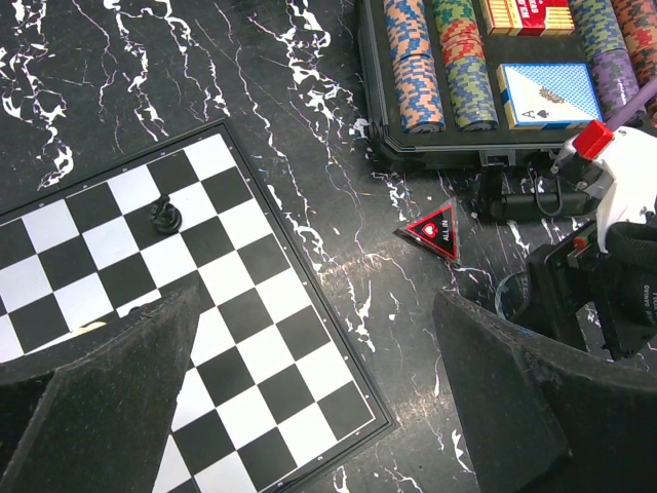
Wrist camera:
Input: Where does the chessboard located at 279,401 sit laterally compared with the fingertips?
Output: Something like 3.1 centimetres left.
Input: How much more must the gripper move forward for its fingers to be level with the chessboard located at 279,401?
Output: About 3.1 centimetres.
